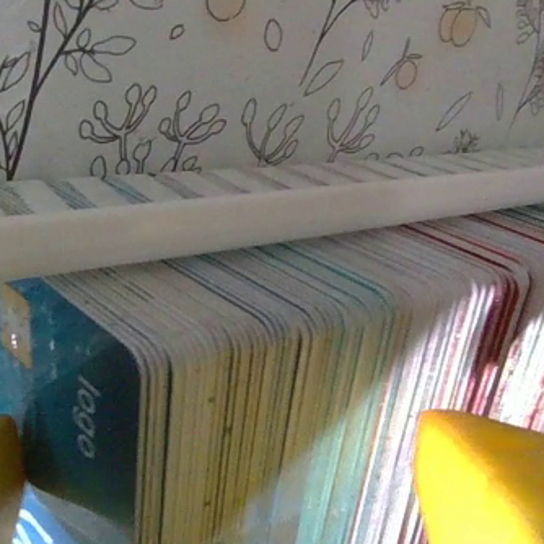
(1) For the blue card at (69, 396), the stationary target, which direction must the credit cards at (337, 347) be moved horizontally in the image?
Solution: left
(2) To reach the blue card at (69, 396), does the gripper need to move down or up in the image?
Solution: up
